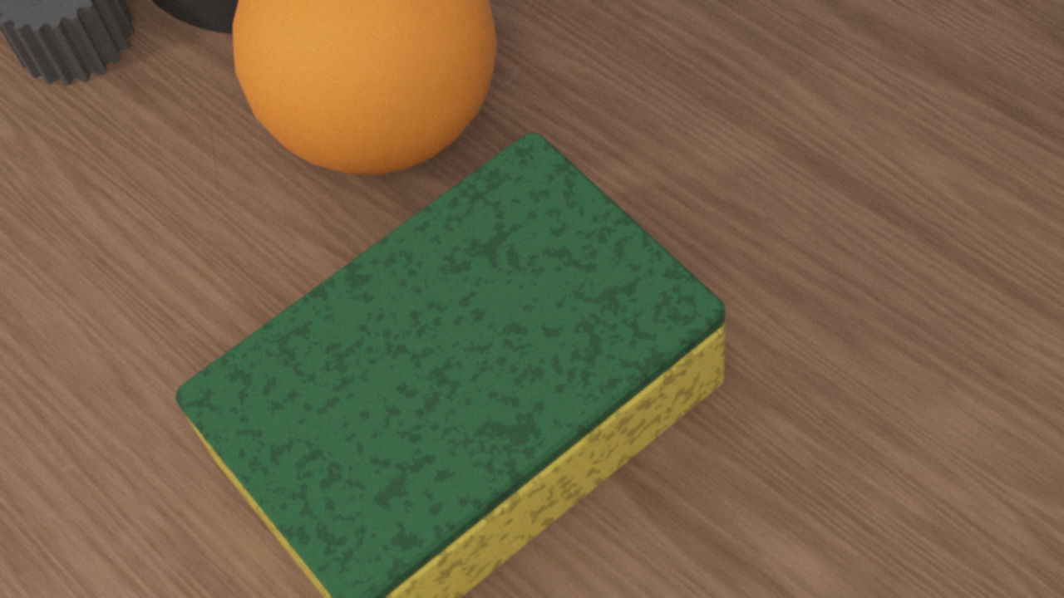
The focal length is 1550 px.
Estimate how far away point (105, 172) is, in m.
0.424
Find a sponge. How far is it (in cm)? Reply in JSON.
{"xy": [460, 381], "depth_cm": 34.0}
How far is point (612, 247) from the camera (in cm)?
35.4
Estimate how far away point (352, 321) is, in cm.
35.1
